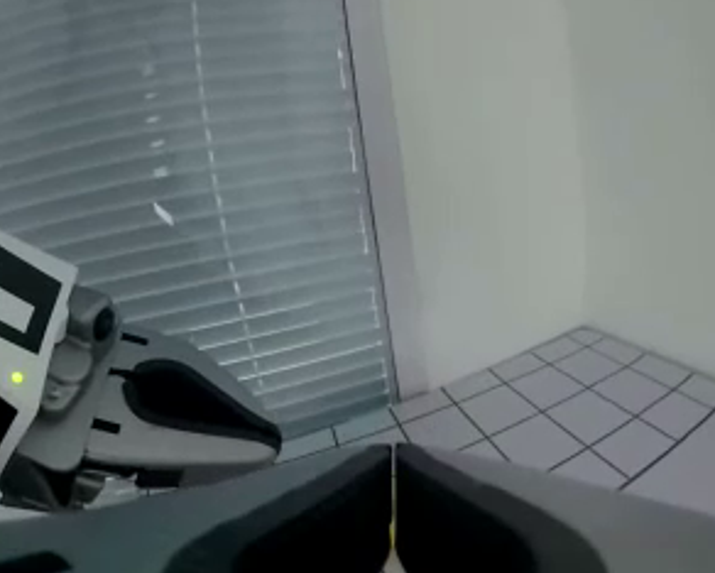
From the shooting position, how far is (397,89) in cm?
34.9

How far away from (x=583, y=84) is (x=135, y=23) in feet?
1.688

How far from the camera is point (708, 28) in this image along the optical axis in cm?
20.7

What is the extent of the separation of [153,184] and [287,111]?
15.1 centimetres

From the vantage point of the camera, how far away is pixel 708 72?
225 mm

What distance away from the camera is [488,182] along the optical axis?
39.5 centimetres

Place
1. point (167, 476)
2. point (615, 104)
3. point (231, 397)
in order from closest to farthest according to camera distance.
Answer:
1. point (167, 476)
2. point (231, 397)
3. point (615, 104)

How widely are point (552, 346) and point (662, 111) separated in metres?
0.314

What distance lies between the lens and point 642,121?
1.033ft

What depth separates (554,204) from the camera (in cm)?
42.4

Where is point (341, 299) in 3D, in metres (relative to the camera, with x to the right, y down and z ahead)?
(-0.018, 0.015, 0.406)

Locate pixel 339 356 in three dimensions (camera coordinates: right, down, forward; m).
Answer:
(-0.021, 0.080, 0.419)

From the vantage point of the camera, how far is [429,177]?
376 millimetres

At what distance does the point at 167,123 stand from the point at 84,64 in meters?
0.110

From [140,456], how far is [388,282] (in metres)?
0.282

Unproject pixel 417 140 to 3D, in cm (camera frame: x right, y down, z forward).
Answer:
(6.1, -15.3, 36.5)

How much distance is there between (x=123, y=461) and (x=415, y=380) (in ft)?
1.061

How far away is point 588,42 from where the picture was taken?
13.65 inches

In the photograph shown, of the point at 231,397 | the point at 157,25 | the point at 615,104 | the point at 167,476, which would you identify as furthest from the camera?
the point at 615,104

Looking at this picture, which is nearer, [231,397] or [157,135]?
[231,397]

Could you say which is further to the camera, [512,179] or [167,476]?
[512,179]

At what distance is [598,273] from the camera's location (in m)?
0.435
